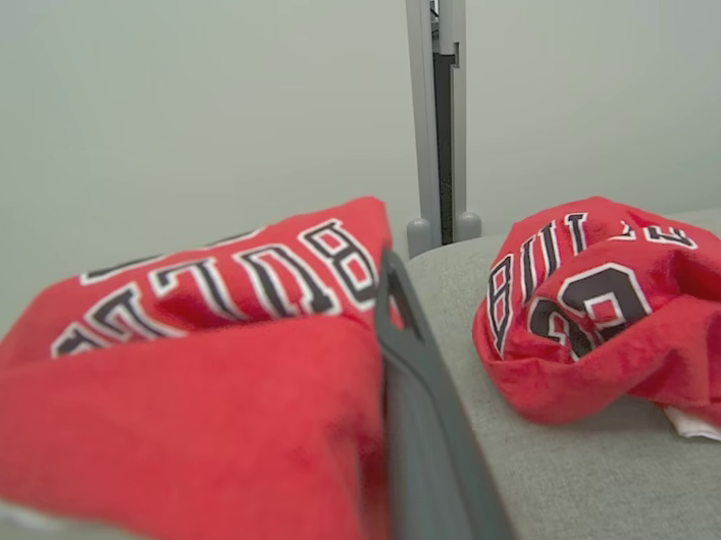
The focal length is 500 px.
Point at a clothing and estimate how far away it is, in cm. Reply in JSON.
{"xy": [630, 310], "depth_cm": 25.1}
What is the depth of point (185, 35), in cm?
64.9
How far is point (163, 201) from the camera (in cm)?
75.7
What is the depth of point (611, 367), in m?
0.240
